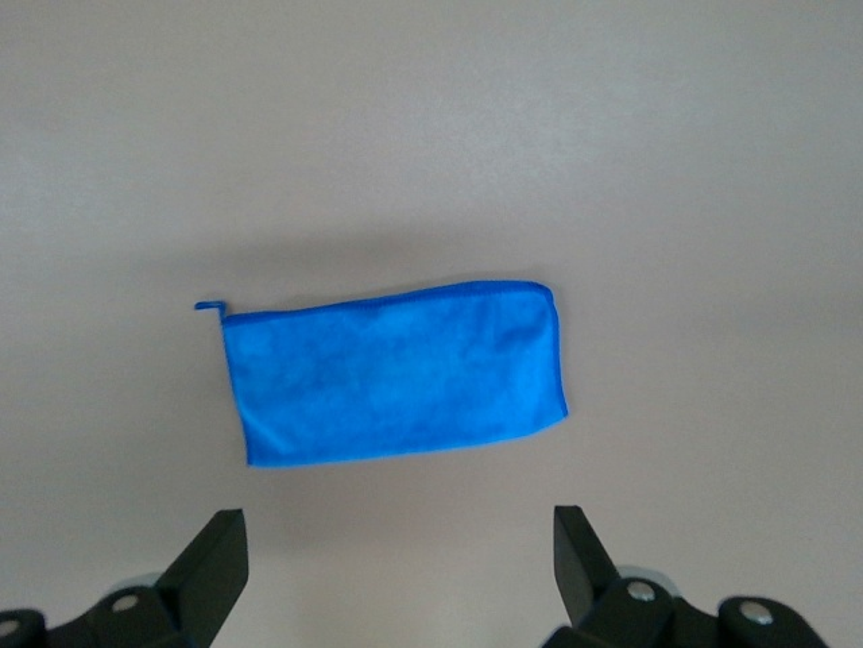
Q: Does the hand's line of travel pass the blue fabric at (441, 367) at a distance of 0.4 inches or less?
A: No.
